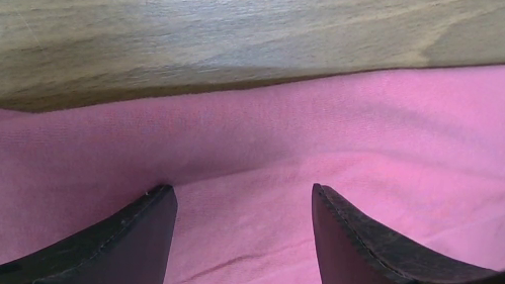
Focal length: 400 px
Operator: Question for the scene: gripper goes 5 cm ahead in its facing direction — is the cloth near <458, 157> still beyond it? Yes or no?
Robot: Yes
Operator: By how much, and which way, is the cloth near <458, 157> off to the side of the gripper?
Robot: Right by 12.9 cm
